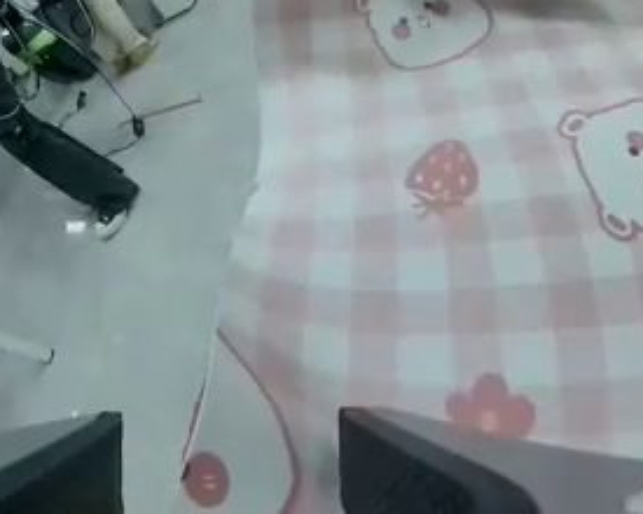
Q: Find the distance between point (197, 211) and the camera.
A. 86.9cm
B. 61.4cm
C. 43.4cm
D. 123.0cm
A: D
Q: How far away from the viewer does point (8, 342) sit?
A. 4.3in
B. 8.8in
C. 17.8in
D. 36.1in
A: D
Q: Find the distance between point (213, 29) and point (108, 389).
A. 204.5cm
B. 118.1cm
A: A
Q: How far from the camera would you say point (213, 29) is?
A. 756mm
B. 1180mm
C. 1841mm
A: C
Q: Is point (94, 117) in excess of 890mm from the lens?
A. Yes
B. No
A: A
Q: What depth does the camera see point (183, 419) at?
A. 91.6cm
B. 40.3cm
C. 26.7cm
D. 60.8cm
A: A
